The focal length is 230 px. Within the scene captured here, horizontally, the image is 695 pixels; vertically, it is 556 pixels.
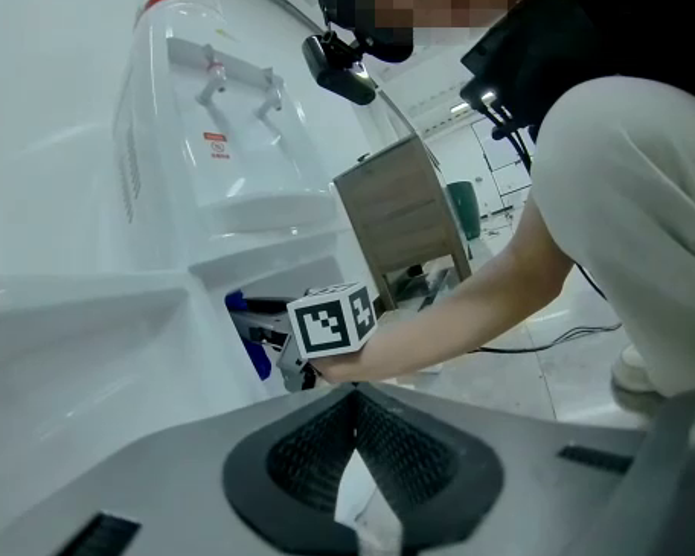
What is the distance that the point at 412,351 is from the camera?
0.770 ft

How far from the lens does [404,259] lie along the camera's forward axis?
1.108 m

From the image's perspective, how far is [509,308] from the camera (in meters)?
0.215

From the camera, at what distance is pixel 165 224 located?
0.610 feet

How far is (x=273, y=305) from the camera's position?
0.282 meters

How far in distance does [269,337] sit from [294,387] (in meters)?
0.071

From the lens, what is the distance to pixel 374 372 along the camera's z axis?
0.243 metres

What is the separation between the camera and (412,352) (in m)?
0.235

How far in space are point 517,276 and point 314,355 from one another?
0.751 ft

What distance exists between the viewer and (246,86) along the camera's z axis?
0.311 metres

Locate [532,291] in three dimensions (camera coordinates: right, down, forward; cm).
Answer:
(19.7, 1.6, 20.6)

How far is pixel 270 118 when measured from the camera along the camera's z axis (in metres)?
0.351

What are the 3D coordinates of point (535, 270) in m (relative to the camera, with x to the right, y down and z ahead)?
(0.195, -0.007, 0.199)

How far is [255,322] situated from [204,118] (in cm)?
28.6

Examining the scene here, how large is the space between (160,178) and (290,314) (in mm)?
195

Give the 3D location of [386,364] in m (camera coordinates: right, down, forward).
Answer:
(0.042, 0.095, 0.240)

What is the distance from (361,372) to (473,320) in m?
0.133
